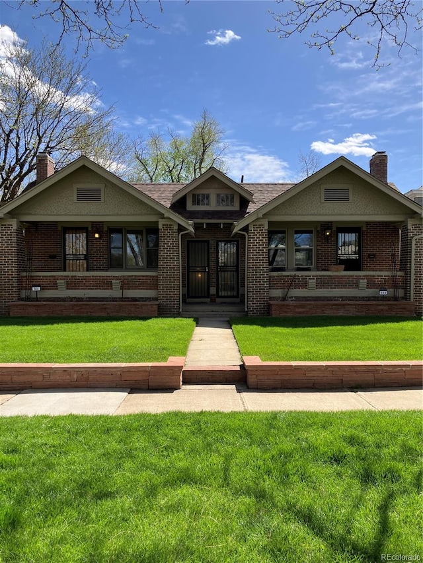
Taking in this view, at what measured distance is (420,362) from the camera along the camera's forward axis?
5.32m

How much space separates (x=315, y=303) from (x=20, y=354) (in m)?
8.29

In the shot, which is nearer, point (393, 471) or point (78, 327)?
point (393, 471)

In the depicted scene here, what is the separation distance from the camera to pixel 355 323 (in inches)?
376

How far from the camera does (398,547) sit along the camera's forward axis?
6.63 feet

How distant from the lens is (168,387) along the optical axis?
16.9 ft

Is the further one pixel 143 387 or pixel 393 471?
pixel 143 387

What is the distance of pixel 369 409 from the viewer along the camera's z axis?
4234mm

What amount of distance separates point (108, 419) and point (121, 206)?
876cm

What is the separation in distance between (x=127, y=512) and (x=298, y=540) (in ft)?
3.53

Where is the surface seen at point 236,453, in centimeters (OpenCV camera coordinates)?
(22, 150, 306)

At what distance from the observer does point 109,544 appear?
2.00 m

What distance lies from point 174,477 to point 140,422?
3.80 feet

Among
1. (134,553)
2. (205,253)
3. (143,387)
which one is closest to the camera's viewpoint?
(134,553)

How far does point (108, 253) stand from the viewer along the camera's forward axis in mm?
12891

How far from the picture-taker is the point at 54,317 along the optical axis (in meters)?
10.6

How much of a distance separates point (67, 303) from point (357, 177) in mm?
10226

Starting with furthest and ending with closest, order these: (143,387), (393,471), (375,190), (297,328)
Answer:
(375,190) → (297,328) → (143,387) → (393,471)

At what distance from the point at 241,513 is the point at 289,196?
32.4ft

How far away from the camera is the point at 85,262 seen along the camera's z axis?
12.9 m

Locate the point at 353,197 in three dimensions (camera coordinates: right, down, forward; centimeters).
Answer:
(466, -278, 1152)

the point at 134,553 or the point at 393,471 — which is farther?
the point at 393,471

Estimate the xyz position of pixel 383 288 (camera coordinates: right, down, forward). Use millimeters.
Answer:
(5762, 243, 11734)
